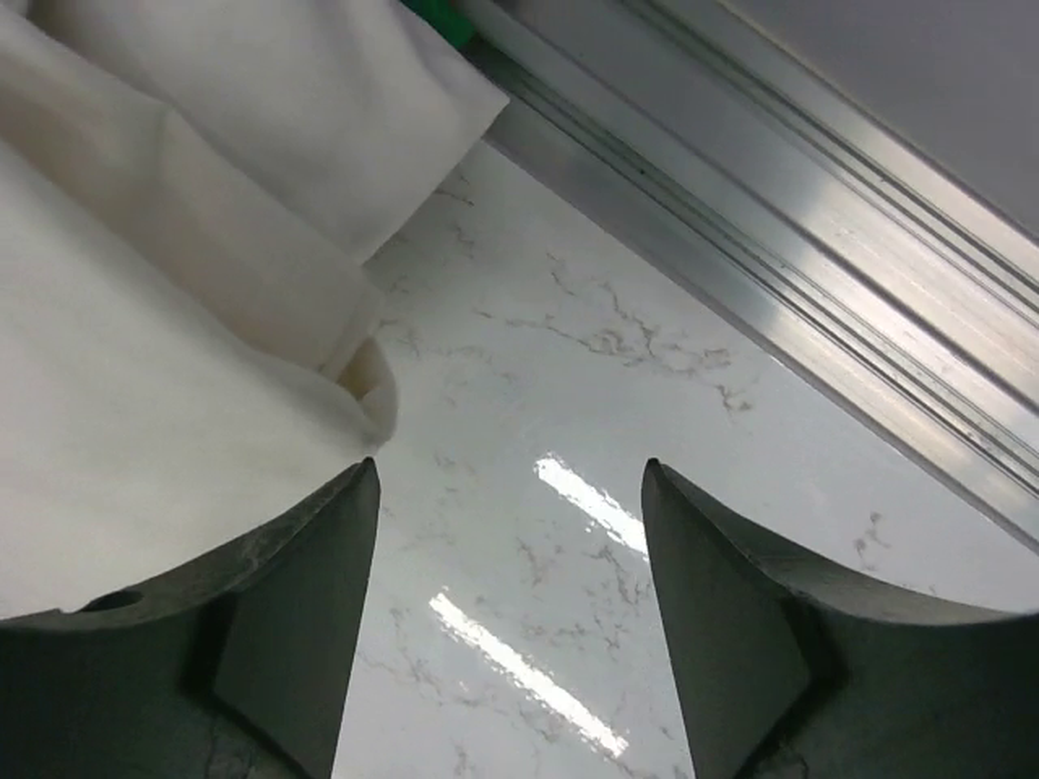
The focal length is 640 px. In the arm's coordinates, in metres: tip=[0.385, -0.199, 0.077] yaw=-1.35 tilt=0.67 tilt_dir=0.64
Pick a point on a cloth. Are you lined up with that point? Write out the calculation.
Cloth: pixel (182, 296)
Spot straight below the gripper: (569, 405)
Error right in the picture ≈ -0.057 m
Error up in the picture ≈ 0.044 m
Picture right, in the arm's axes = (cos(yaw), sin(yaw)) = (cos(-1.35), sin(-1.35)) = (0.219, -0.976)
Picture up, in the arm's axes = (-sin(yaw), cos(yaw)) = (0.976, 0.219)
Move = error right × picture right + error up × picture up = -0.057 × (0.219, -0.976) + 0.044 × (0.976, 0.219) = (0.030, 0.065) m
Goal = tip + move = (0.385, -0.199) + (0.030, 0.065) = (0.415, -0.134) m
Length of the move = √(0.030² + 0.065²) = 0.072 m
Lined up (within 0.02 m)? 0.072 ≥ 0.02, so no
